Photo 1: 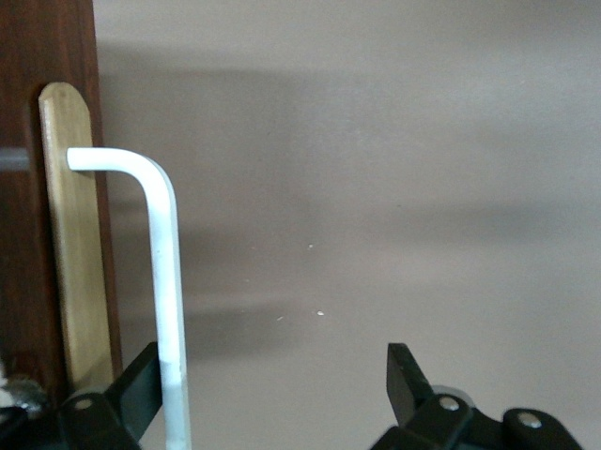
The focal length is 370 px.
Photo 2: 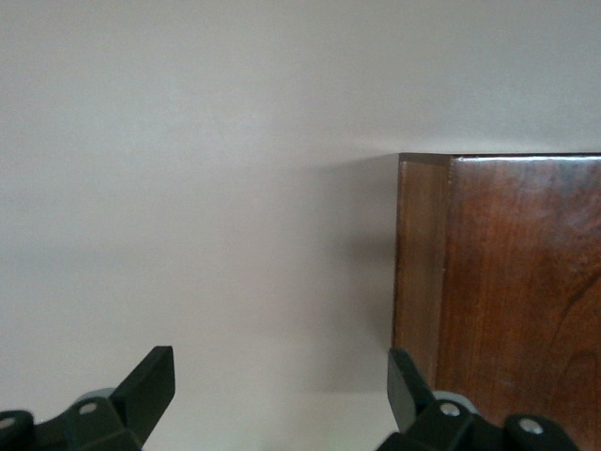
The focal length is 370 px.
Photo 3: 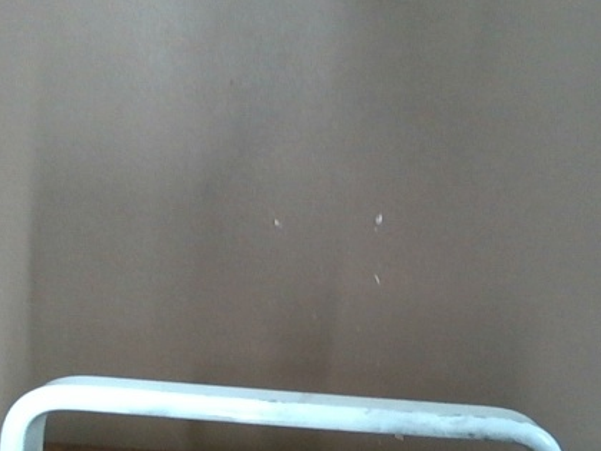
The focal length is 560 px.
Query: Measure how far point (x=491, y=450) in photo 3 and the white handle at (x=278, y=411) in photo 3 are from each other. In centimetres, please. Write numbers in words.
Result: Nineteen centimetres
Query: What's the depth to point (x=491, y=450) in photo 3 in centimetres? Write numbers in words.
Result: Thirty-one centimetres
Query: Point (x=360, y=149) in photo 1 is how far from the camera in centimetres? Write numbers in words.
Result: Twenty-eight centimetres
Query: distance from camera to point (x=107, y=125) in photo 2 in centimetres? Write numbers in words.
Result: Fifty-five centimetres
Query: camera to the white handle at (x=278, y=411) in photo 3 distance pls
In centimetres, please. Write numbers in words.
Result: Seventeen centimetres
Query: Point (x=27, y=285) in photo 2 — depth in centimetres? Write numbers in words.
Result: Sixty-one centimetres
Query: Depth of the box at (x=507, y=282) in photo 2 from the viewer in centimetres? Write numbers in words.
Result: Thirty-six centimetres
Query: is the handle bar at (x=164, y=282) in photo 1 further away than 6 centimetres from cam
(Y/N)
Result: Y
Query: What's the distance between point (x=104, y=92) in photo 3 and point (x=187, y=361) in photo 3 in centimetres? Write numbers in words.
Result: Fifteen centimetres
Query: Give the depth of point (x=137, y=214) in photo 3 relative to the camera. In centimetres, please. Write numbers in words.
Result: Thirty-one centimetres
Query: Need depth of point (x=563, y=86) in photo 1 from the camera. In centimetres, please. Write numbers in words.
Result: Twenty-nine centimetres
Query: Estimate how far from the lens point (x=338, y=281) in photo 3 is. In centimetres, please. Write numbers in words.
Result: Thirty-one centimetres
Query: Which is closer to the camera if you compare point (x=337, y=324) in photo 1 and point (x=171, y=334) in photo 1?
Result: Point (x=171, y=334) in photo 1
